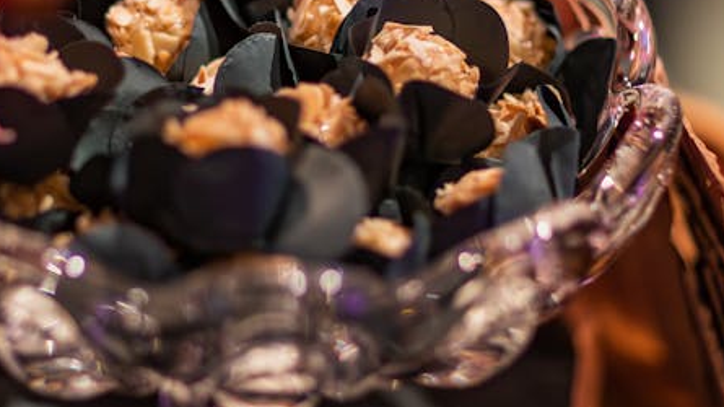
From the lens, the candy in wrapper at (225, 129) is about 0.540 m away.
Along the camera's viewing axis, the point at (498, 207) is 0.552 m out.
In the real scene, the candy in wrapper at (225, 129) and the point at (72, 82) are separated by 0.044 m, point to point.
